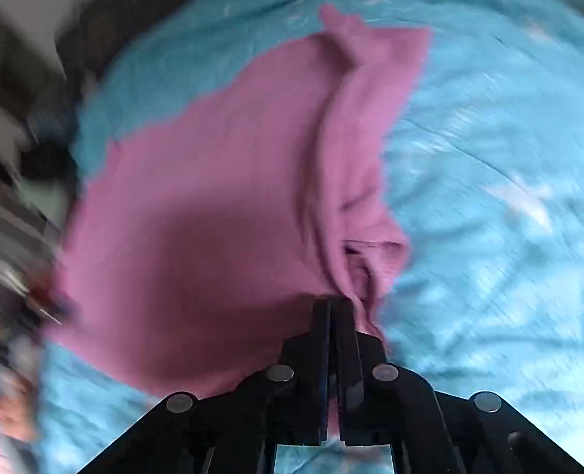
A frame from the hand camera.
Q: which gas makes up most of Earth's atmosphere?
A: Nitrogen makes up most of Earth's atmosphere, at about 78%.
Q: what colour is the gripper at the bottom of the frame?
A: The gripper is black.
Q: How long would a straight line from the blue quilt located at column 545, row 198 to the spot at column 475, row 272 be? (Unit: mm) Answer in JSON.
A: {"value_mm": 42}
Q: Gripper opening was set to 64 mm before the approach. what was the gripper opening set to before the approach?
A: It was set to 64 mm.
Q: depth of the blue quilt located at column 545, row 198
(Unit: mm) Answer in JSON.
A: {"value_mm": 95}
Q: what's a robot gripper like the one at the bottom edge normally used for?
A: It's used for grasping and holding objects so they can be moved.
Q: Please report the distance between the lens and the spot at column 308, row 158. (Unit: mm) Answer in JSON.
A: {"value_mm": 165}
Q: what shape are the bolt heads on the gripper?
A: Round
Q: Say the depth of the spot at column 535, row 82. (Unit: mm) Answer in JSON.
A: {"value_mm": 118}
